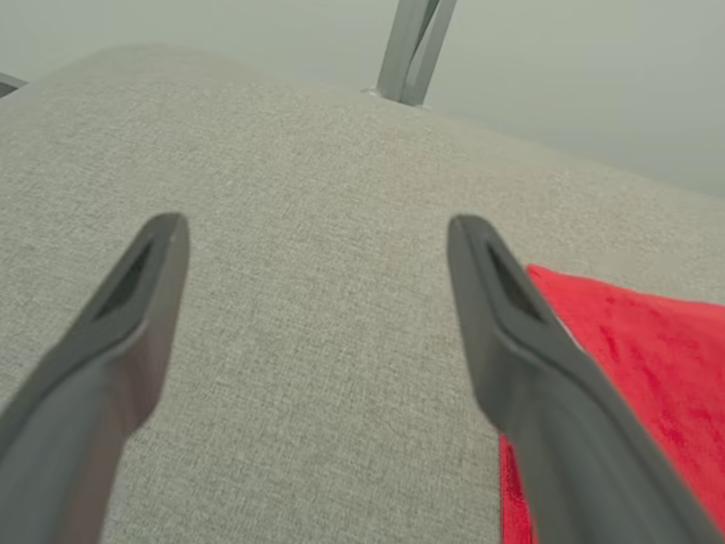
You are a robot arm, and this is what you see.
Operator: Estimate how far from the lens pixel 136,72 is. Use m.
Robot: Roughly 0.437 meters.
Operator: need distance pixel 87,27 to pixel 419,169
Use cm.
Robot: Roughly 62.7 centimeters.
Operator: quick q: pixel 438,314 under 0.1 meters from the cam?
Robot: No.
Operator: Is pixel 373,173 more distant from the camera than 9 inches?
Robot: Yes.
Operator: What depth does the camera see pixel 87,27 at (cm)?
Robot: Roughly 80.0 centimeters.
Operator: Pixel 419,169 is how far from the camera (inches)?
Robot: Roughly 15.5 inches.
